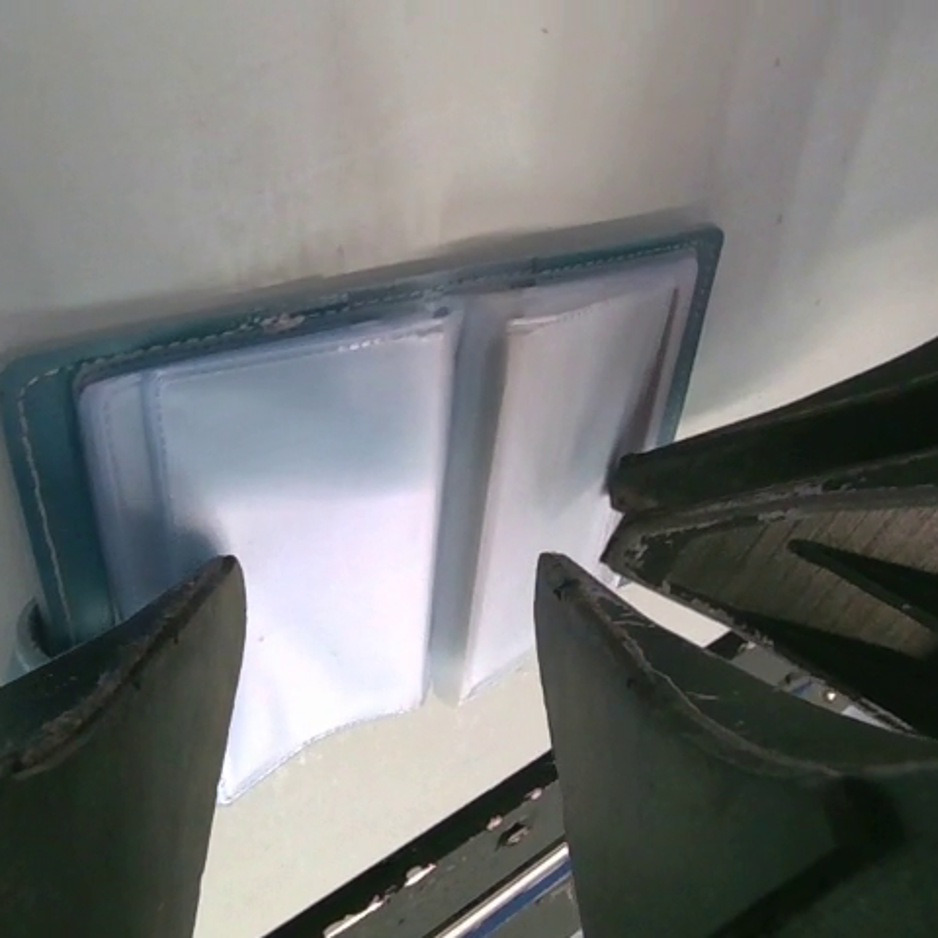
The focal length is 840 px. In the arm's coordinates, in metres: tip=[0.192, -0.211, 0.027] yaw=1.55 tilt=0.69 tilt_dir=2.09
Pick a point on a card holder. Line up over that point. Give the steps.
Card holder: pixel (264, 448)
Going straight down, the gripper lands at: (337, 530)
Error right in the image ≈ -0.013 m
Error up in the image ≈ 0.023 m
Image right, in the arm's axes = (cos(yaw), sin(yaw)) = (cos(1.55), sin(1.55)) = (0.021, 1.000)
Image up, in the arm's axes = (-sin(yaw), cos(yaw)) = (-1.000, 0.021)
Move = error right × image right + error up × image up = -0.013 × (0.021, 1.000) + 0.023 × (-1.000, 0.021) = (-0.023, -0.013) m
Goal = tip + move = (0.192, -0.211) + (-0.023, -0.013) = (0.169, -0.224) m
Length of the move = √((-0.023)² + (-0.013)²) = 0.026 m
Lined up to begin with (within 0.02 m)? 0.026 ≥ 0.02, so no
